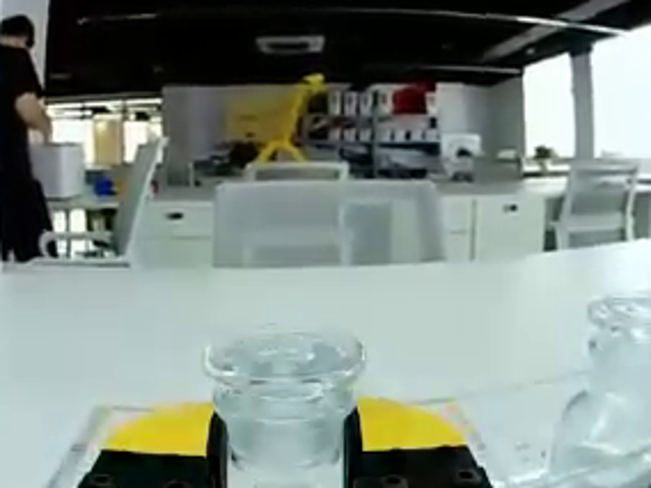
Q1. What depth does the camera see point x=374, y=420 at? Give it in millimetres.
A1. 99 mm

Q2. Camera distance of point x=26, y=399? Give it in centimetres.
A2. 34.1 cm

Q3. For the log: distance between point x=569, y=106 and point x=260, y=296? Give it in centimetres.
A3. 528.1 cm

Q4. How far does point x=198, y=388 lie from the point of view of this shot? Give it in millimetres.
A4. 409 mm

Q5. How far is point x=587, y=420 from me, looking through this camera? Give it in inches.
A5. 5.1 in

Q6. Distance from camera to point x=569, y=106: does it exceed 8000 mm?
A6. no

